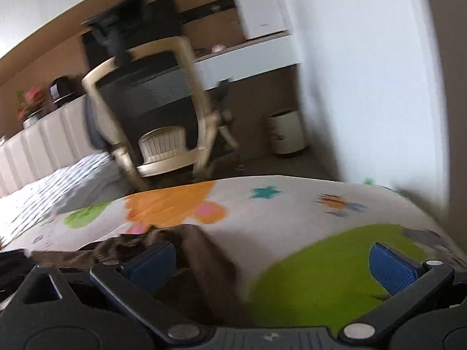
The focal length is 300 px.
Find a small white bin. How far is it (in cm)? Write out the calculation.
Location: (286, 131)
Opposite edges: (282, 111), (291, 155)
Span in pixels = √((291 − 282)² + (155 − 111)²) = 45 px
True span ≈ 29.0 cm
Depth = focal length × true span ÷ span in pixels = 300 × 29.0 ÷ 45 = 193.3 cm
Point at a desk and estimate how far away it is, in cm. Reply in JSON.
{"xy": [248, 59], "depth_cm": 141.9}
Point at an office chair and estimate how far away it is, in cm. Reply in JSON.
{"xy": [156, 111], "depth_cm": 111.7}
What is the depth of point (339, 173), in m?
1.313
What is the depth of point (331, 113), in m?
1.143
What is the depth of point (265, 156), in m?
2.065
